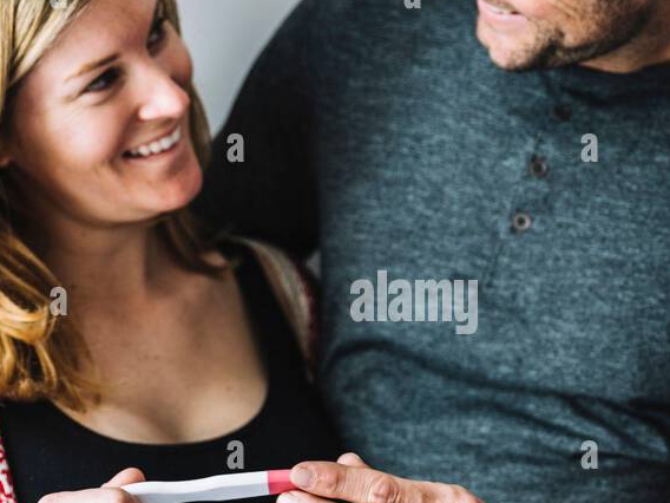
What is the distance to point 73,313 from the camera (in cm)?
111

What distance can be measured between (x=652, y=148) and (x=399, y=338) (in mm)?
281

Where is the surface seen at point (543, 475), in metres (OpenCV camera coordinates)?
(0.19, 0.20, 1.11)

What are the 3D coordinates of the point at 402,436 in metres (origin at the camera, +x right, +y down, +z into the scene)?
(0.06, 0.17, 1.13)

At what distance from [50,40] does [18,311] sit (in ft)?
0.71

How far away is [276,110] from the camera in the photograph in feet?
4.02

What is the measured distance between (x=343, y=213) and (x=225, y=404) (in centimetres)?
21

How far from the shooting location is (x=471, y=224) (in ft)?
3.72

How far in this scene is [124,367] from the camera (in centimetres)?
111

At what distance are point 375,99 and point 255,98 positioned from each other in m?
0.12

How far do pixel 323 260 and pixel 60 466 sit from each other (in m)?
0.34

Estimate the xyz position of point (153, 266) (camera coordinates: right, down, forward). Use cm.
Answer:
(-17, 1, 117)

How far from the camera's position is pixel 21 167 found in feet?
3.58

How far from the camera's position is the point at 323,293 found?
123 cm

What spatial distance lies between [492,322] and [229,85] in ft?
1.15

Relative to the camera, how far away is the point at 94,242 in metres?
1.13

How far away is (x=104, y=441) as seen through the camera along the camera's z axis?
104 centimetres

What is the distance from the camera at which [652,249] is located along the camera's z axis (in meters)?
1.10
